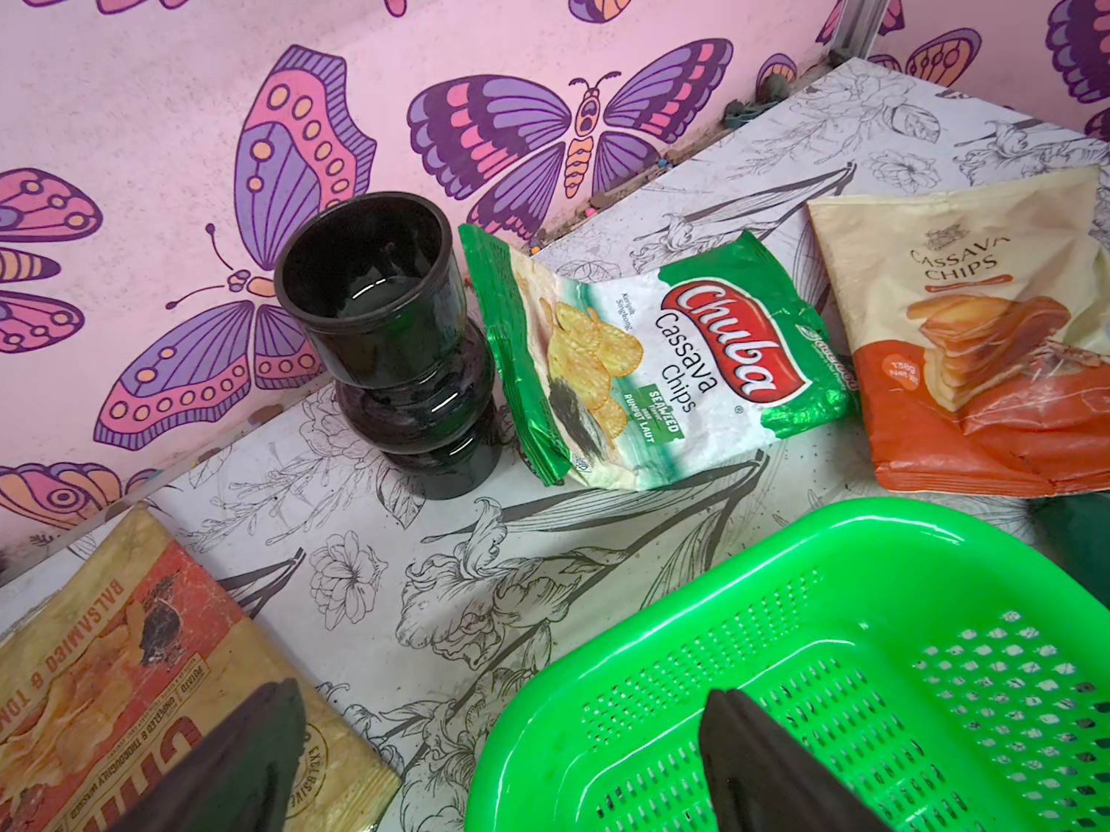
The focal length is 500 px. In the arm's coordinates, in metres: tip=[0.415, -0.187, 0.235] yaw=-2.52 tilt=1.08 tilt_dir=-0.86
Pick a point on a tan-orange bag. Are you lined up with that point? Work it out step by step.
Tan-orange bag: at (72, 688)
Where the gripper would land if lowered straight down: (562, 765)
Offset right in the image ≈ -0.333 m
Offset up in the image ≈ 0.047 m
Image right, in the arm's axes = (cos(yaw), sin(yaw)) = (cos(-2.52), sin(-2.52)) = (-0.813, -0.582)
Image up, in the arm's axes = (-sin(yaw), cos(yaw)) = (0.582, -0.813)
Move = offset right × image right + offset up × image up = -0.333 × (-0.813, -0.582) + 0.047 × (0.582, -0.813) = (0.298, 0.156) m
Target = tip + move = (0.415, -0.187) + (0.298, 0.156) = (0.713, -0.031) m
Distance to move = √(0.298² + 0.156²) = 0.336 m
Lined up (within 0.02 m)? 0.336 ≥ 0.02, so no
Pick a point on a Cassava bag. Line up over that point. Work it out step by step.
Cassava bag: at (653, 359)
Where the gripper would land if lowered straight down: (562, 765)
Offset right in the image ≈ 0.090 m
Offset up in the image ≈ 0.261 m
Image right, in the arm's axes = (cos(yaw), sin(yaw)) = (cos(-2.52), sin(-2.52)) = (-0.813, -0.582)
Image up, in the arm's axes = (-sin(yaw), cos(yaw)) = (0.582, -0.813)
Move = offset right × image right + offset up × image up = 0.090 × (-0.813, -0.582) + 0.261 × (0.582, -0.813) = (0.079, -0.265) m
Target = tip + move = (0.415, -0.187) + (0.079, -0.265) = (0.494, -0.452) m
Distance to move = √(0.079² + (-0.265)²) = 0.277 m
Lined up to begin with (within 0.02 m)? 0.277 ≥ 0.02, so no
